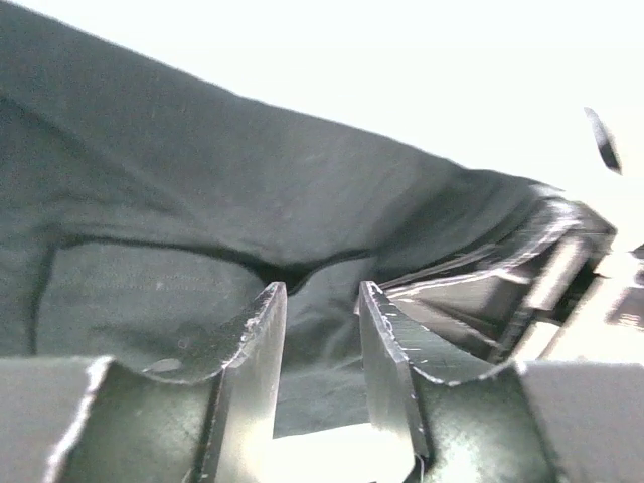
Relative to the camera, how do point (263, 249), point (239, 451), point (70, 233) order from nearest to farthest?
point (239, 451) < point (70, 233) < point (263, 249)

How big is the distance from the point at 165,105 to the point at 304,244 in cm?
9.5

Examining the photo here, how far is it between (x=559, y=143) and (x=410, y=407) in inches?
10.60

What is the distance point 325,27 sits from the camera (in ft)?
0.570

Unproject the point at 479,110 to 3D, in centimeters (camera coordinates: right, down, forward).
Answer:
(9.1, -8.0, 23.2)

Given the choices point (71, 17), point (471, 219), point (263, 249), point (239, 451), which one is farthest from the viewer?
point (471, 219)

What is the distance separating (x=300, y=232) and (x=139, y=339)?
10.1 centimetres

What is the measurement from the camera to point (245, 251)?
0.201 m

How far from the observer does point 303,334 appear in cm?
25.0

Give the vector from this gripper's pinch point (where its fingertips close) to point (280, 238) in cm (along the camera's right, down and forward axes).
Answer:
(-2.2, -2.1, 5.5)

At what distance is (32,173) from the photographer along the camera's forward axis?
5.83 inches

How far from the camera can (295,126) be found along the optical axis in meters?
0.179

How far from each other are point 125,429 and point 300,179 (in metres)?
0.159

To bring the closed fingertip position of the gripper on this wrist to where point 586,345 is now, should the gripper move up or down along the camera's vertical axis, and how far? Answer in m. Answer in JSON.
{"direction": "down", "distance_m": 0.031}

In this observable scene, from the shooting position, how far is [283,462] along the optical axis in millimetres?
329

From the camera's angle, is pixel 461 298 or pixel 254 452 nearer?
pixel 254 452

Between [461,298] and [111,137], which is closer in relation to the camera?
[111,137]

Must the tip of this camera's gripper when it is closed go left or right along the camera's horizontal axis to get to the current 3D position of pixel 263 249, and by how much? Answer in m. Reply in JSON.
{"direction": "left", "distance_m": 0.030}

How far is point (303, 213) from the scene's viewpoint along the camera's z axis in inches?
7.95

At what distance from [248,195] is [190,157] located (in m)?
0.031

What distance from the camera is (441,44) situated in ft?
0.661

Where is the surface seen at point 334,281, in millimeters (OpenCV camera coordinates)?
(5, 22, 236)

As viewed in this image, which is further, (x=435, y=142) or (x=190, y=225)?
(x=435, y=142)

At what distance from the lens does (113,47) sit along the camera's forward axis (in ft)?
0.457

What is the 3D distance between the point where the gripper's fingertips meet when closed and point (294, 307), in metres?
0.087

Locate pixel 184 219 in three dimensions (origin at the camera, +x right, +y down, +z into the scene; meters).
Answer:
(-0.064, -0.011, 0.179)

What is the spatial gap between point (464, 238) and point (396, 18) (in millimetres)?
148
